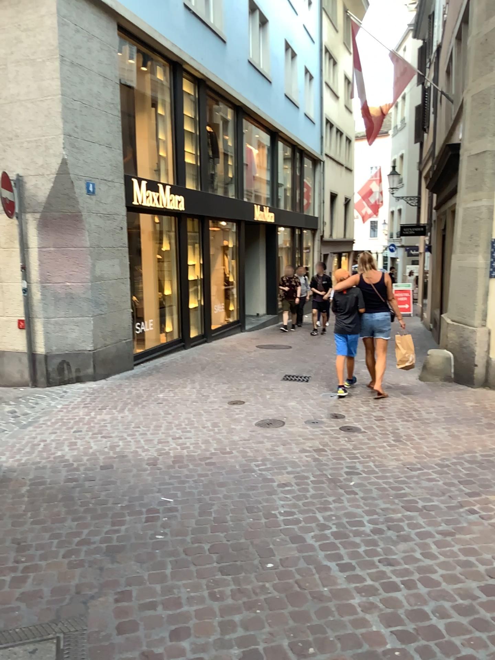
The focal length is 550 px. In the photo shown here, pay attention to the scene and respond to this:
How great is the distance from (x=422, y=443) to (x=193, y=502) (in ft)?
6.76

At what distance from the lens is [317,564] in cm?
258

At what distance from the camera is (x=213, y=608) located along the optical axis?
2256mm

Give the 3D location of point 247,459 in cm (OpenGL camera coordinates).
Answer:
(1, -102, -411)

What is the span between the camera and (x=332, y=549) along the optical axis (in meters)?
2.73

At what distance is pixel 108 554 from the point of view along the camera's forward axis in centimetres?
270

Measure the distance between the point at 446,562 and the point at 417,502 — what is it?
0.68 metres

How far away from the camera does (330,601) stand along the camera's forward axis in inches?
90.4

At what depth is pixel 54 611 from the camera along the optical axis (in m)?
2.25

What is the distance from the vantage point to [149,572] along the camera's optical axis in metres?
2.53

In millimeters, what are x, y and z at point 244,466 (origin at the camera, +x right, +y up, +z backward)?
(-11, -1036, -3941)

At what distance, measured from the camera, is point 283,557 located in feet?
8.71

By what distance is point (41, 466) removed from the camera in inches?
156

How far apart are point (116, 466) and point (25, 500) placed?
70 centimetres

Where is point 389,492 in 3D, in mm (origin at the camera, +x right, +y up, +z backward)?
(899, -1068, -3443)
